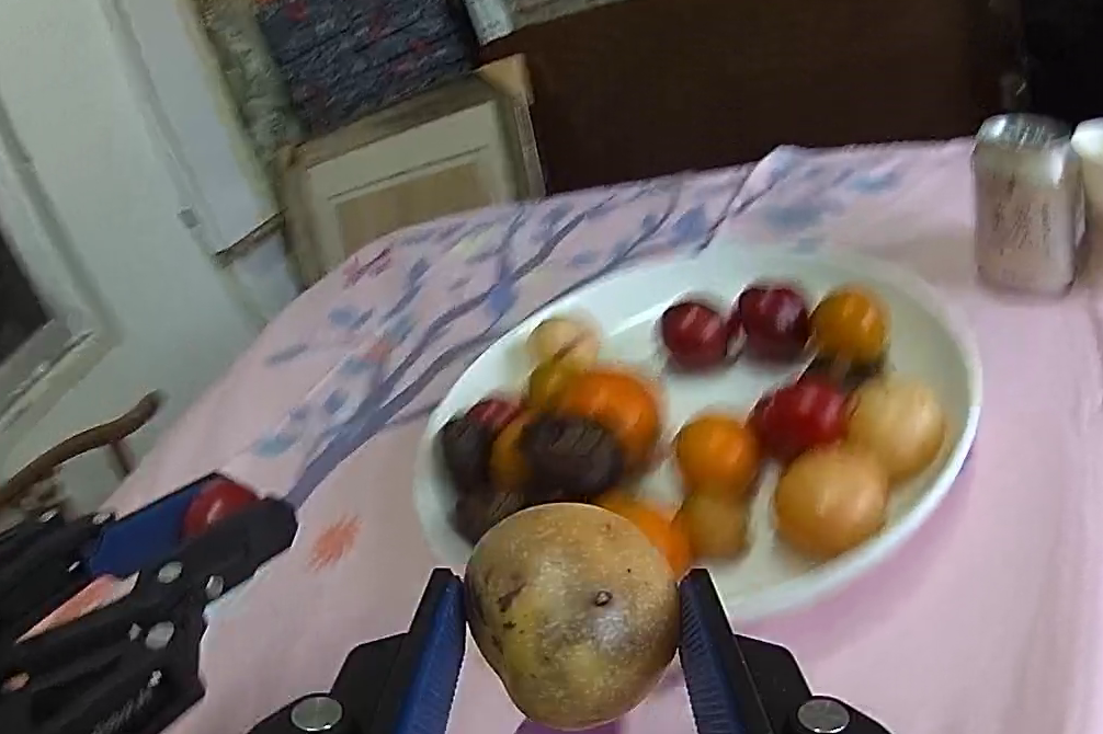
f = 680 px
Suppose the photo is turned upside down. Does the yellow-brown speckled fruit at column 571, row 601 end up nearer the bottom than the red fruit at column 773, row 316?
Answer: no
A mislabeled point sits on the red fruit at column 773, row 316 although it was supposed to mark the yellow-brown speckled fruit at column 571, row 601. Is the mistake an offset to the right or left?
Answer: right
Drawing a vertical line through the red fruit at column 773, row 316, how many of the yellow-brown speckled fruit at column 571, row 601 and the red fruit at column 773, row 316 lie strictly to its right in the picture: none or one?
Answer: none
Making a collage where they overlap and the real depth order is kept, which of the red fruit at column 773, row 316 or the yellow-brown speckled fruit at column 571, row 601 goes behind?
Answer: the red fruit
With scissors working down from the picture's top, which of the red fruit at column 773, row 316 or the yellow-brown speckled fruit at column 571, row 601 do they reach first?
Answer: the red fruit
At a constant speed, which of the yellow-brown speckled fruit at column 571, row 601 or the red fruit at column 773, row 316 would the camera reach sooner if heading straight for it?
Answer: the yellow-brown speckled fruit
